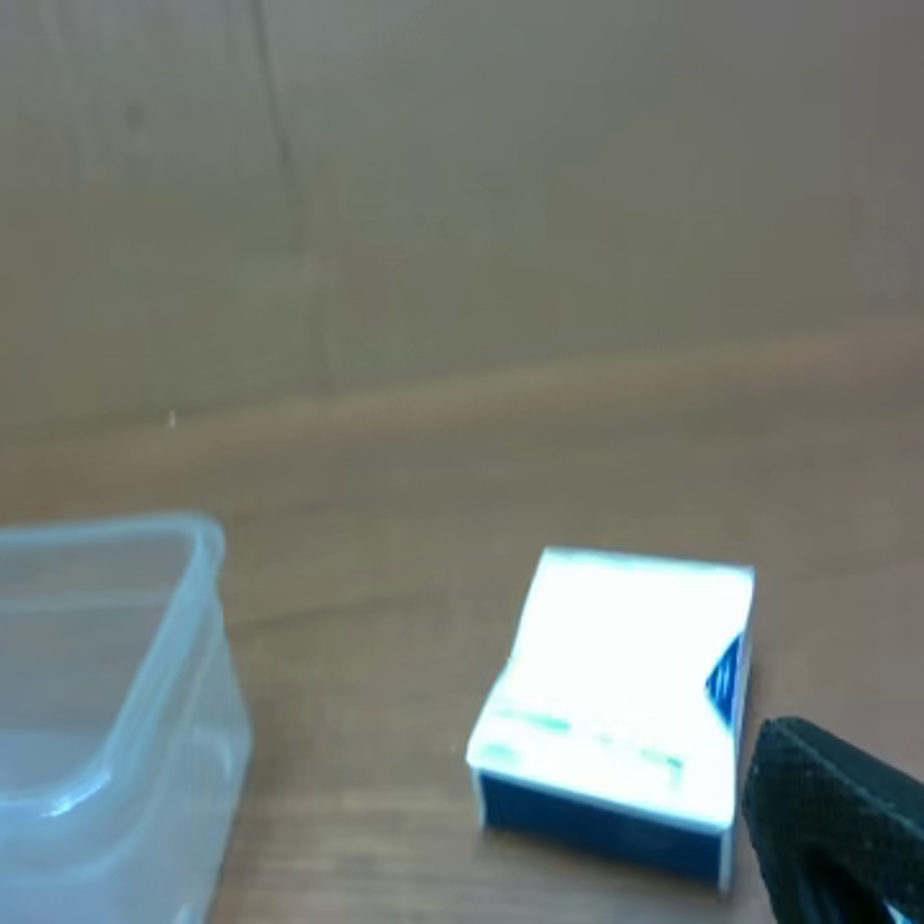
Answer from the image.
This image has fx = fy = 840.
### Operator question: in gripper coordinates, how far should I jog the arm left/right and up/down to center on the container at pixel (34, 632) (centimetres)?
Move the gripper 13.1 cm left and 14.3 cm down.

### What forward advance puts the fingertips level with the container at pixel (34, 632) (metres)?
Approx. 0.218 m.

